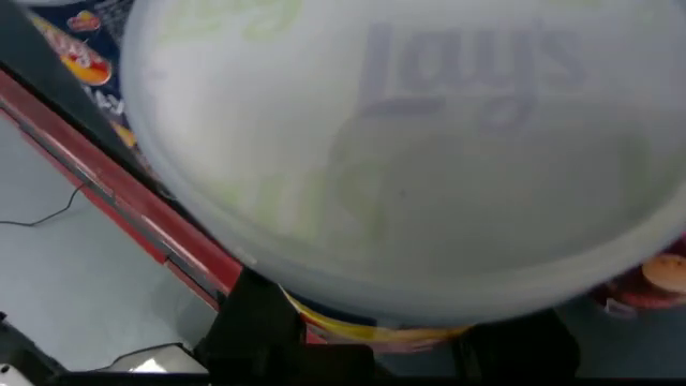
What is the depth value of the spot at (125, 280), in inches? approximately 46.1 inches
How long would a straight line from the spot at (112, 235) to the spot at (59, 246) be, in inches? approximately 7.2 inches
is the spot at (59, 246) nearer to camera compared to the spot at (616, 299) nope
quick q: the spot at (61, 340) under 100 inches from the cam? yep
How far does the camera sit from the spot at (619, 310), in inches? approximately 11.5 inches
